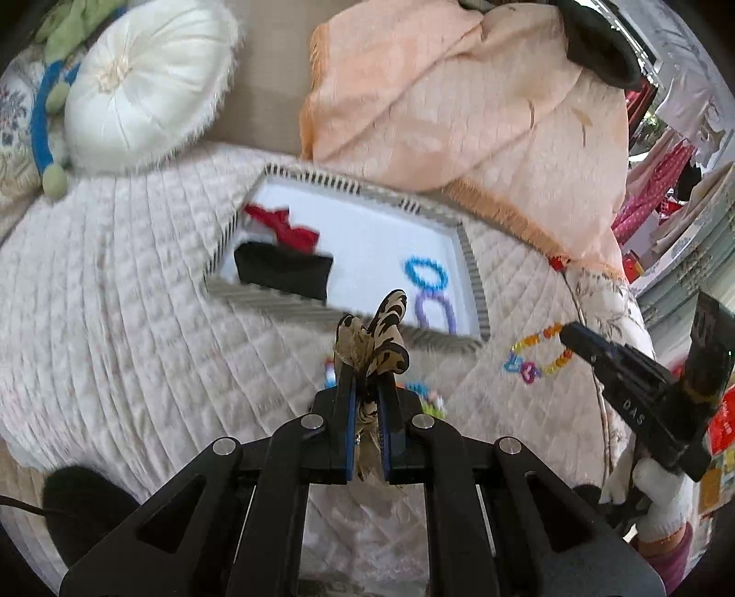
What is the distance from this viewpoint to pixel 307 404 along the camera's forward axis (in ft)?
0.799

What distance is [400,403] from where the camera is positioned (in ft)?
0.300

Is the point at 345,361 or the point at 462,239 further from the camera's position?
the point at 462,239

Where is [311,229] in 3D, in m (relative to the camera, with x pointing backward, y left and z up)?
(-0.349, 0.066, 0.091)

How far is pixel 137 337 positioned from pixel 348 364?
0.237m

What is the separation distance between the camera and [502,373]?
1.117ft

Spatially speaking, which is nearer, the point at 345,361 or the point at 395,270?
the point at 345,361

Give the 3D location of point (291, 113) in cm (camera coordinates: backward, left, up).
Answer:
(-44.3, 13.6, 35.7)

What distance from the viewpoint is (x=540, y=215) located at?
51.9 cm

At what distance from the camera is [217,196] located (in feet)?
1.185

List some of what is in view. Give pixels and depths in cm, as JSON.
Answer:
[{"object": "leopard-print bow", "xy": [372, 342], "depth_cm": 12.0}]

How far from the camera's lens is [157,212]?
1.010 ft

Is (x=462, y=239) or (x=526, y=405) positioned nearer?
(x=526, y=405)

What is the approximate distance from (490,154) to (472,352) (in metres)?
0.350

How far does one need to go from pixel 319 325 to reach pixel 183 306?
0.149 metres

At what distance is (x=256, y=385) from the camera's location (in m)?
0.237

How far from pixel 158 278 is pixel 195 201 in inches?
5.69

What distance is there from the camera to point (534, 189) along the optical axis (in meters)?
0.473
